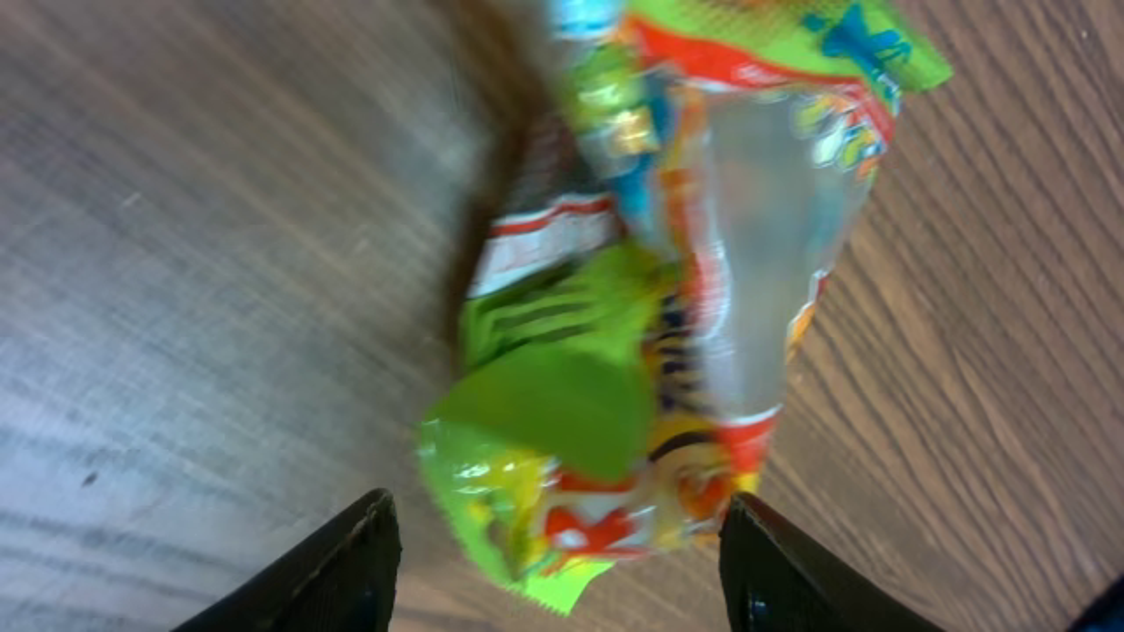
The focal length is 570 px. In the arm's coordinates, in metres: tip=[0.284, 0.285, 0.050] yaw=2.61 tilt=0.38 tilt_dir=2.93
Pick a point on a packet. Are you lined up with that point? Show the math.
Packet: pixel (743, 79)
Where the gripper would land: (529, 474)
Offset right in the image ≈ 0.044 m
Offset up in the image ≈ 0.071 m
Image right, in the arm's axes = (cos(yaw), sin(yaw)) = (cos(2.61), sin(2.61)) = (-0.862, 0.507)
Image up, in the arm's axes = (-sin(yaw), cos(yaw)) = (-0.507, -0.862)
Move = offset right * image right + offset up * image up = 0.044 * (-0.862, 0.507) + 0.071 * (-0.507, -0.862) = (-0.074, -0.039) m
Goal = tip + move = (0.284, 0.285) + (-0.074, -0.039) = (0.210, 0.246) m
Distance to move = sqrt((-0.074)^2 + (-0.039)^2) = 0.084 m
Lined up (within 0.02 m)? 0.084 >= 0.02, so no
